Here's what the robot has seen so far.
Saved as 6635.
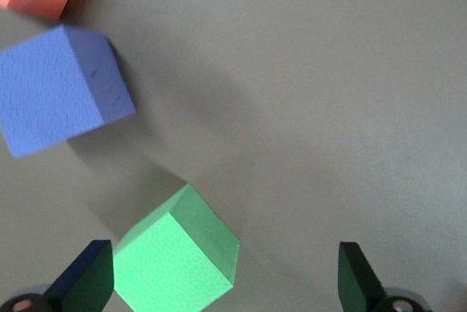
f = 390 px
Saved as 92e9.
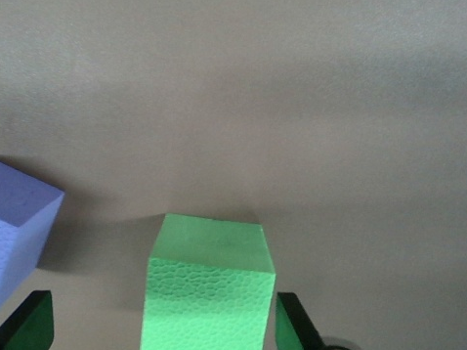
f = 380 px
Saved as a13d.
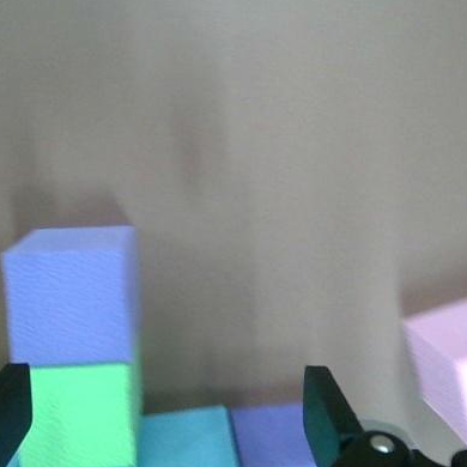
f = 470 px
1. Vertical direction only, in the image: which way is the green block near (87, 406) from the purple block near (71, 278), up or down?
down
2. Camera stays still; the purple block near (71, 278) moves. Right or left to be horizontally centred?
right
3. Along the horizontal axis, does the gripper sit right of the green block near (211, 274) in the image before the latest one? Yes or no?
no
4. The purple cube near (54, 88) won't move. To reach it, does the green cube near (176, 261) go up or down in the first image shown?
up
